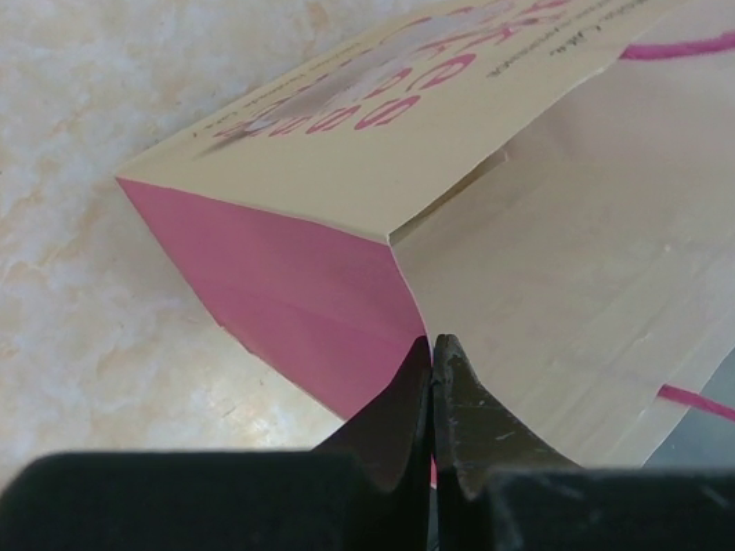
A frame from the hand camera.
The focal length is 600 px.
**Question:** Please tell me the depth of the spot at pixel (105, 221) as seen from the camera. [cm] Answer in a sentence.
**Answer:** The spot at pixel (105, 221) sits about 37.1 centimeters away.

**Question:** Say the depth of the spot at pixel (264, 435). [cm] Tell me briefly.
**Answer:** Close to 39.7 centimeters.

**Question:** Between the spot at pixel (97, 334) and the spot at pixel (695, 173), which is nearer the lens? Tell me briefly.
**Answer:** Looks like the spot at pixel (695, 173).

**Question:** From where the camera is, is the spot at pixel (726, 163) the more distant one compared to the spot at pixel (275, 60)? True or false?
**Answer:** False

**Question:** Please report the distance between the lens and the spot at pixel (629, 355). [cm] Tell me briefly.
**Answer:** Somewhere near 24.3 centimeters.

